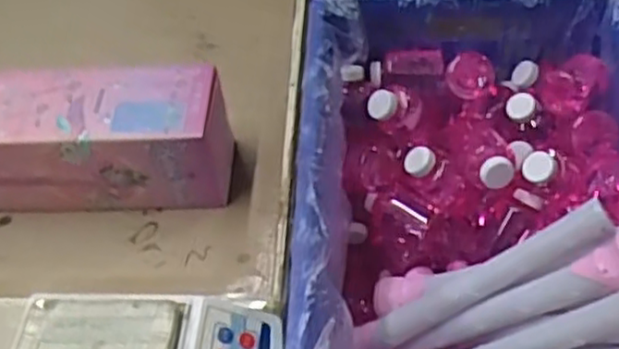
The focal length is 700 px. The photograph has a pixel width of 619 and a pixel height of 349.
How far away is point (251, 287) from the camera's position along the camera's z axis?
2.201 ft

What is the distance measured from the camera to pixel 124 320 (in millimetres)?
581

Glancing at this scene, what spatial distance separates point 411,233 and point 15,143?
1.409 feet

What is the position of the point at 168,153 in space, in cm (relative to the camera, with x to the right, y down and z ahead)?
(-13.3, -2.0, 67.0)

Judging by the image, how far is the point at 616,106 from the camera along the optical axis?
799mm

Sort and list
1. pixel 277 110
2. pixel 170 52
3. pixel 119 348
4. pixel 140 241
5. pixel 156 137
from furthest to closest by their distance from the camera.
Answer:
pixel 170 52 > pixel 277 110 > pixel 140 241 > pixel 156 137 > pixel 119 348

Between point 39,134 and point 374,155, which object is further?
point 374,155

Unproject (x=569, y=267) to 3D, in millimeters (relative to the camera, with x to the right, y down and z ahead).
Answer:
(227, 82, 602)

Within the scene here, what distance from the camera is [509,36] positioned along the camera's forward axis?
824 millimetres

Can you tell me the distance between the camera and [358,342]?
705mm

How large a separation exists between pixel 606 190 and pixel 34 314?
540 mm

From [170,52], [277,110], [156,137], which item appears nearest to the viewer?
[156,137]

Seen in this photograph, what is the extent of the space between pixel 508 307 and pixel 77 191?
0.446m

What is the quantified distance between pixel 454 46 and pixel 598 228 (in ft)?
1.049

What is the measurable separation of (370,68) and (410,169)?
0.478 ft

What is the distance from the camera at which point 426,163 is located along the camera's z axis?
0.749 meters

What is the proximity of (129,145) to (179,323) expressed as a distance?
0.599ft

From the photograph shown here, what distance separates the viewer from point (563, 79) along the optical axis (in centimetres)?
77.7

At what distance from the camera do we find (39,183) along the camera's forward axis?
0.721 metres

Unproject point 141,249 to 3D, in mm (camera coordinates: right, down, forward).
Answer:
(-170, 76, 719)

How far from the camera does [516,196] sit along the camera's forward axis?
2.527ft

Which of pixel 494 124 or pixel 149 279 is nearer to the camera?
pixel 149 279

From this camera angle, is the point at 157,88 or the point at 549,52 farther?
the point at 549,52
